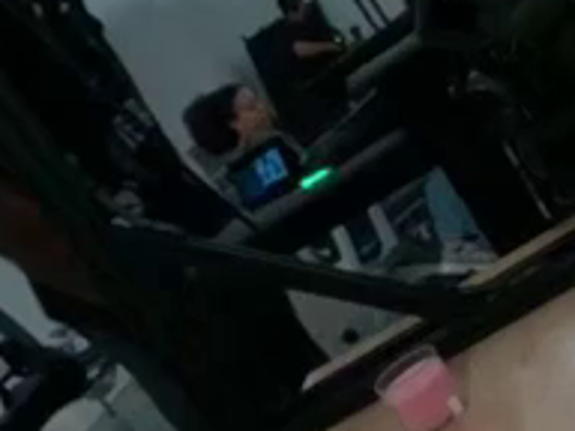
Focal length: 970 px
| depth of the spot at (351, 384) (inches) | 32.4 |
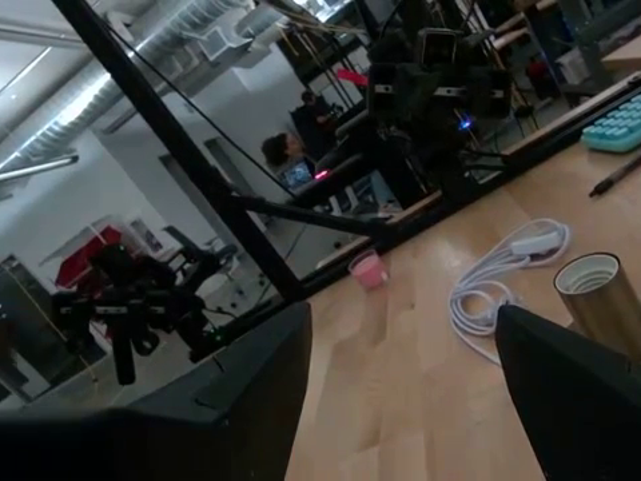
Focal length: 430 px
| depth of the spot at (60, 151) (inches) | 190.1 |
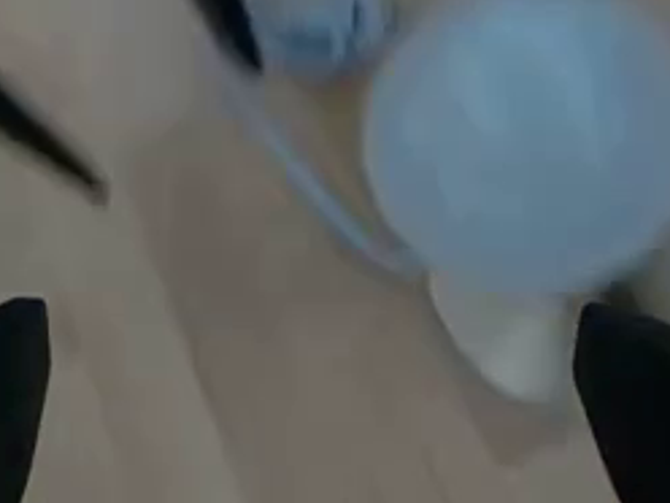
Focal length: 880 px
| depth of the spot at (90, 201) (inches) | 14.4 |
